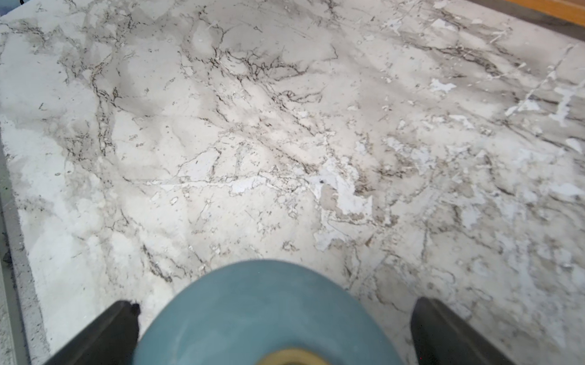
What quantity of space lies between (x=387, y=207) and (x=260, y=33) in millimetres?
175

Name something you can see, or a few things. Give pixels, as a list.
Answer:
- upright pale blue tea canister (232,322)

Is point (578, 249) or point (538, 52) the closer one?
point (578, 249)

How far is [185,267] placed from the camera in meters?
0.168

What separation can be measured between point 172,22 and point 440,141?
0.860 feet

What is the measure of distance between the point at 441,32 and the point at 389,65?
4.8cm

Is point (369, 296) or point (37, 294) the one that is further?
point (37, 294)

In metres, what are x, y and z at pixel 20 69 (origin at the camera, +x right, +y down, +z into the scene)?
(-0.288, -0.111, 0.281)

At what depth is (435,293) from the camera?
0.148 metres

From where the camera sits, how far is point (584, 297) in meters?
0.141

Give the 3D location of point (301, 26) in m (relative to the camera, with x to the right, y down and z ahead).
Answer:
(0.008, -0.126, 0.245)

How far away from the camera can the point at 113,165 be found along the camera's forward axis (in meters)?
0.207

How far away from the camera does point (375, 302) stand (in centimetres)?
14.9

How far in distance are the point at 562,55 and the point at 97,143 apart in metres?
0.328

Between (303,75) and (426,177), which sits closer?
(426,177)

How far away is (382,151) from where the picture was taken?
0.601ft

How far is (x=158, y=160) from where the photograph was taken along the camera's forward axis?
0.667 feet

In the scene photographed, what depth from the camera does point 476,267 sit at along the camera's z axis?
151mm
